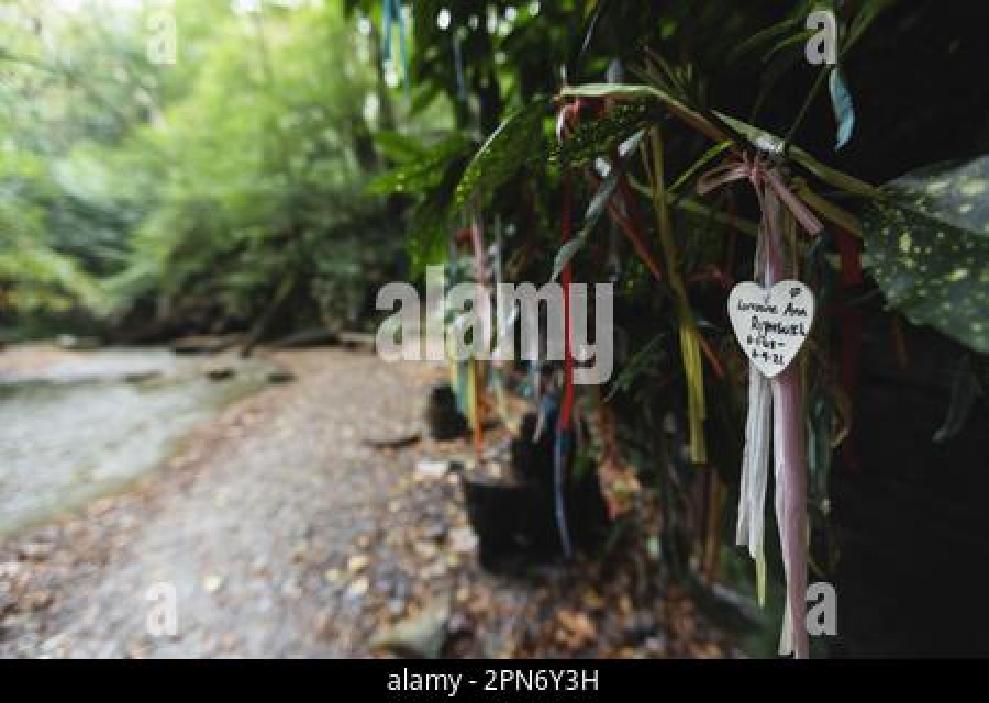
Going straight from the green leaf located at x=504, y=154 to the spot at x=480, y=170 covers 0.021 m.
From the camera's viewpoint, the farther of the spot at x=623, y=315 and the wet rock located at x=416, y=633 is the wet rock located at x=416, y=633.
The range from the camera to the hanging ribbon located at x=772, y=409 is 0.374 m.
